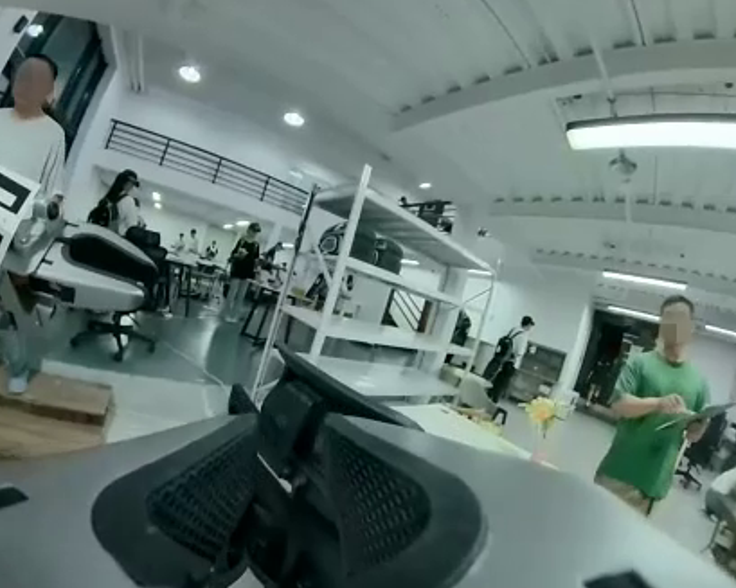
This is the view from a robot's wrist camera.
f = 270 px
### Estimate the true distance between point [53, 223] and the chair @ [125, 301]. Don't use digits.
twelve centimetres

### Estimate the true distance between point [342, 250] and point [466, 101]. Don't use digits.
one hundred forty-eight centimetres

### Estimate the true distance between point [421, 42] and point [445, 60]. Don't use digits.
twenty-two centimetres

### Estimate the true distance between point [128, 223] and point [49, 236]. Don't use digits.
two hundred sixty-eight centimetres

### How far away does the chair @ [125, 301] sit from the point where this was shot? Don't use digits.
eighteen centimetres

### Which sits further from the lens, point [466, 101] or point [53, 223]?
point [466, 101]

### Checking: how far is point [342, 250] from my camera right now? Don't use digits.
one hundred fifty-six centimetres

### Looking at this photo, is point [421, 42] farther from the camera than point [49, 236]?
yep

